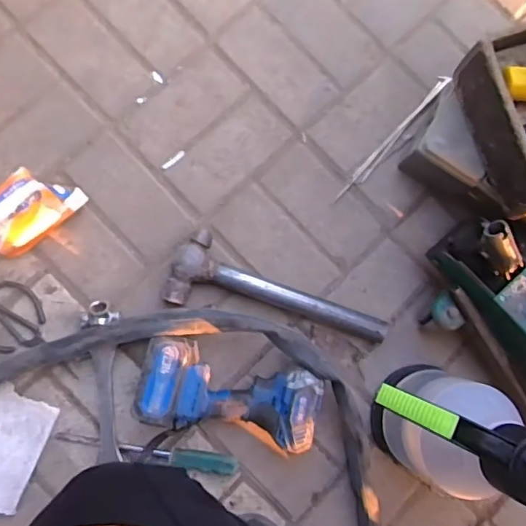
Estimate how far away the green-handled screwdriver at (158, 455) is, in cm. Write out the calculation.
Opposite edges: (56, 438), (239, 467)
True size across the view: about 25.0 cm
Size in pixels = sqrt((239 - 56)^2 + (467 - 438)^2) = 185 px
Focal length: about 520 px
Distance = focal length * true size / size in pixels = 520 * 25.0 / 185 = 70.3 cm
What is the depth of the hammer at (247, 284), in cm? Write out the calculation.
Opposite edges: (164, 283), (387, 324)
True size across the view: about 32.7 cm
Size in pixels = sqrt((387 - 164)^2 + (324 - 283)^2) = 227 px
Distance = focal length * true size / size in pixels = 520 * 32.7 / 227 = 74.9 cm
